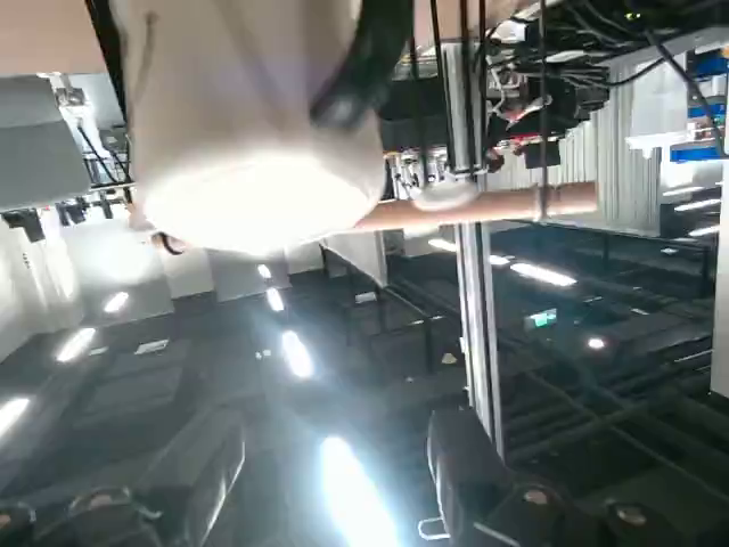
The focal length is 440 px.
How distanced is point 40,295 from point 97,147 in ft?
8.363

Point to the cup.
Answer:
(251, 147)

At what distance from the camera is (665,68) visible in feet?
2.146

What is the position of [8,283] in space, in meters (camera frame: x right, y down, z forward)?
(-4.490, 0.062, 5.454)

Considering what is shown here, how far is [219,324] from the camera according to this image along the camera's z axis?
6.560 m

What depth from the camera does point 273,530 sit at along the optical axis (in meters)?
3.237

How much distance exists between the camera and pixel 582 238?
6657mm

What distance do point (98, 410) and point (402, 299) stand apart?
389.5 centimetres

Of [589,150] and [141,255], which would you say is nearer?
[589,150]

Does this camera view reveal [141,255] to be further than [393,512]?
Yes

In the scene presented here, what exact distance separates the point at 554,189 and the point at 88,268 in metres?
7.626

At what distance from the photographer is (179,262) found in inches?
277.82

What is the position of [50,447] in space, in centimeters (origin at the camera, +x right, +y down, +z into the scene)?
(-303.4, 161.7, 417.5)

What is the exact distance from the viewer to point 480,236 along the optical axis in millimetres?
640

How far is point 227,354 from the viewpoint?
569.0 cm

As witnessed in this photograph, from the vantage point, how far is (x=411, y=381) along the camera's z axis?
479.9cm

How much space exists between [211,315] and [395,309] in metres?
2.898

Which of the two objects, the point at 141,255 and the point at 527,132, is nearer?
the point at 527,132
